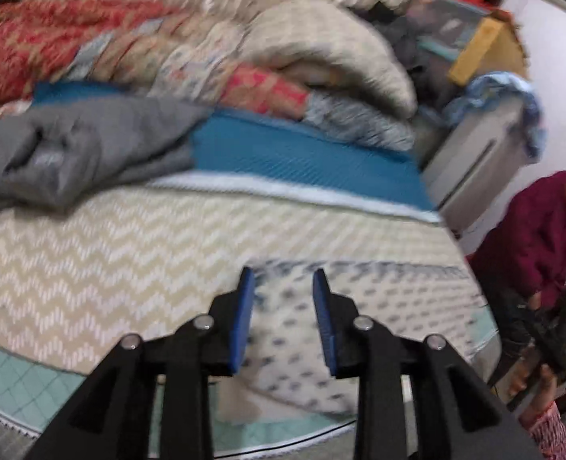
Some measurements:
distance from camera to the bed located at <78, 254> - 223mm
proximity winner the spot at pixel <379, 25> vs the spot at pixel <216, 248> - the spot at pixel <216, 248>
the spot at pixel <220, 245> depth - 322mm
